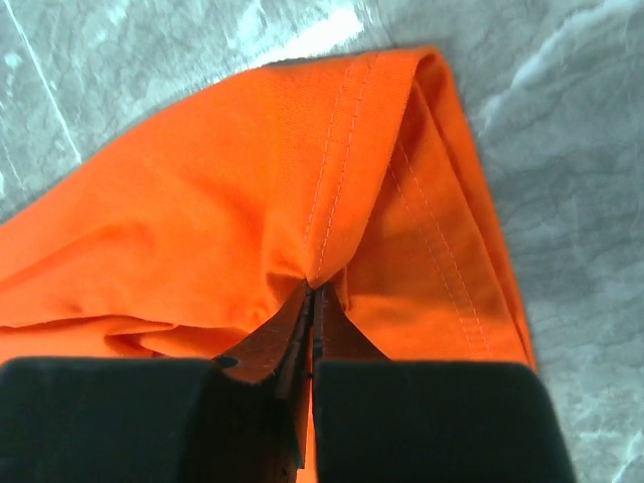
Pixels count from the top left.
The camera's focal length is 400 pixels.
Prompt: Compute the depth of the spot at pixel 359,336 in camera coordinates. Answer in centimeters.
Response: 9.0 centimeters.

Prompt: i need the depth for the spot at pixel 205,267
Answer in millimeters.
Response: 156 millimeters.

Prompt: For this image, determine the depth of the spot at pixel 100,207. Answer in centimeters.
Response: 15.8 centimeters.

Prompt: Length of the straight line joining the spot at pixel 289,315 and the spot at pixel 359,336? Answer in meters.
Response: 0.023 meters.

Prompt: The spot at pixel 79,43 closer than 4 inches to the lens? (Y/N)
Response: N.

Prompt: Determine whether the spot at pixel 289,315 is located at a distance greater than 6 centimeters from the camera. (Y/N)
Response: Y.

